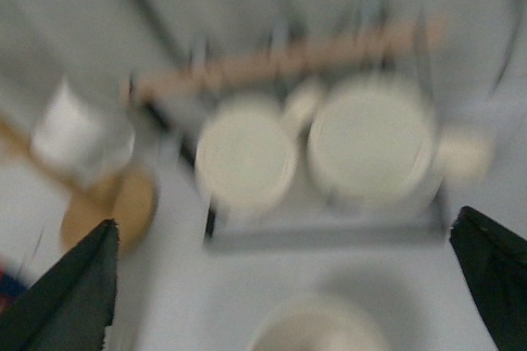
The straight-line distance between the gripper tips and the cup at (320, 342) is 24.5 cm.
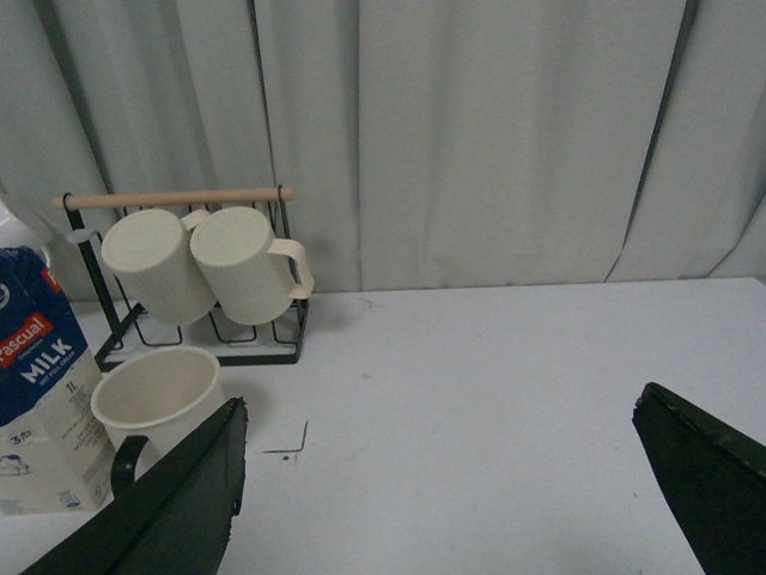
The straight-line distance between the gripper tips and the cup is 38.2 cm.
